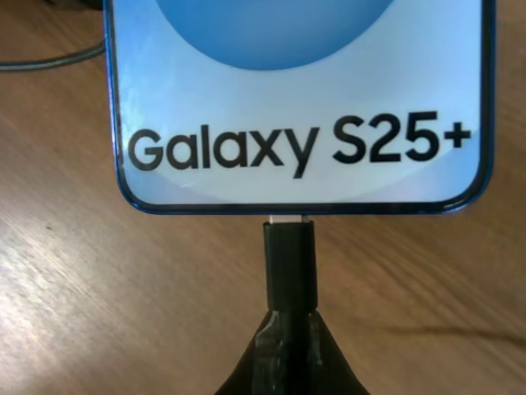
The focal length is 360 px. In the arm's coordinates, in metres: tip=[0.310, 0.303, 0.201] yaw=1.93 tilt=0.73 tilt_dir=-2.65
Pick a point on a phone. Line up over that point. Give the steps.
Phone: pixel (302, 105)
Going straight down, the gripper lands at: (329, 312)
Offset right in the image ≈ 0.005 m (measured in the arm's xy plane; from this camera angle, the point appears left of the landing spot)
Offset up in the image ≈ 0.045 m
Image right, in the arm's axes = (cos(yaw), sin(yaw)) = (cos(1.93), sin(1.93)) = (-0.352, 0.936)
Image up, in the arm's axes = (-sin(yaw), cos(yaw)) = (-0.936, -0.352)
Move = offset right × image right + offset up × image up = 0.005 × (-0.352, 0.936) + 0.045 × (-0.936, -0.352) = (-0.044, -0.011) m
Goal = tip + move = (0.310, 0.303) + (-0.044, -0.011) = (0.266, 0.292) m
Distance to move = √((-0.044)² + (-0.011)²) = 0.045 m
Lined up already (within 0.02 m)? 0.045 ≥ 0.02, so no
